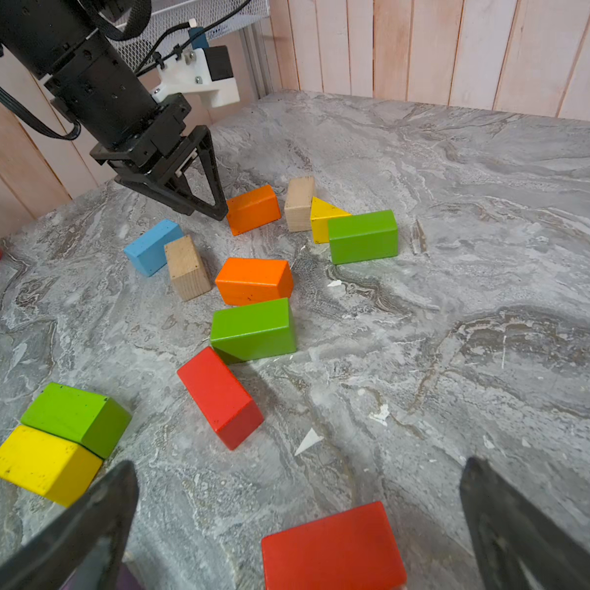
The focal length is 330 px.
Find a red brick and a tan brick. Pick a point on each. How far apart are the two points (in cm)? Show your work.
Red brick: at (334, 546), depth ≈ 14.7 cm
Tan brick: at (186, 266), depth ≈ 30.8 cm
Difference in the image plane ≈ 17.6 cm
Depth difference = 30.8 - 14.7 = 16.1 cm
Distance = sqrt(difference in the image plane^2 + depth difference^2) = sqrt(17.6^2 + 16.1^2) = 23.9 cm
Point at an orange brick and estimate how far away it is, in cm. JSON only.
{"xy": [252, 207], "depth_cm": 36.6}
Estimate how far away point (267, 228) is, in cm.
37.7
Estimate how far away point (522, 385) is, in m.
0.20
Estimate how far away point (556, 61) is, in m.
0.40
